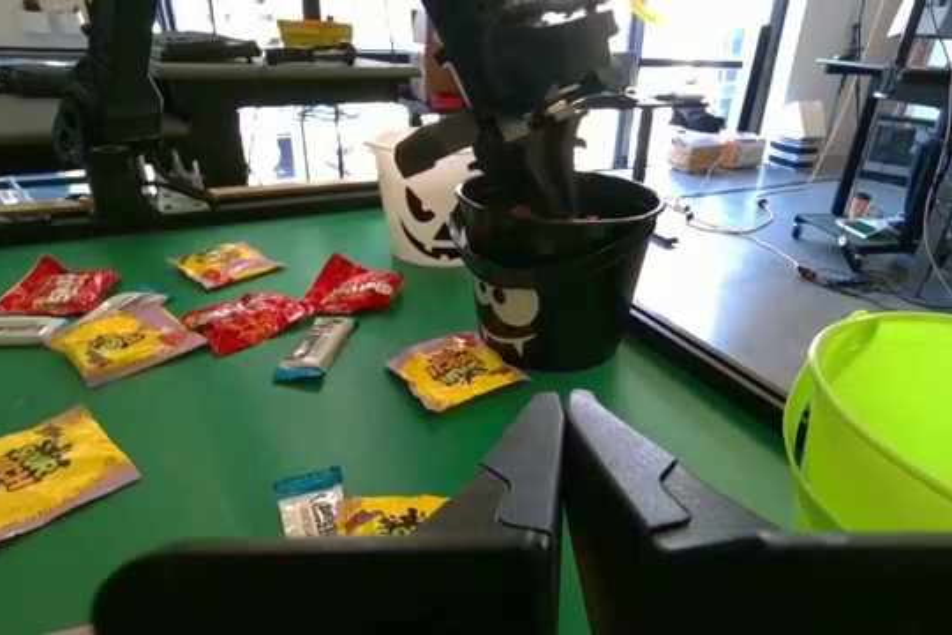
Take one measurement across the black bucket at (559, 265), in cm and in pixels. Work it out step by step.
True size ≈ 13.3 cm
Edges: (452, 236), (634, 291)
Size in the image = sqrt((634 - 452)^2 + (291 - 236)^2) = 190 px
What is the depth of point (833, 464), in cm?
18.8
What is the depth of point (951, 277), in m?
2.998
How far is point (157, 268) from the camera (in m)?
0.546
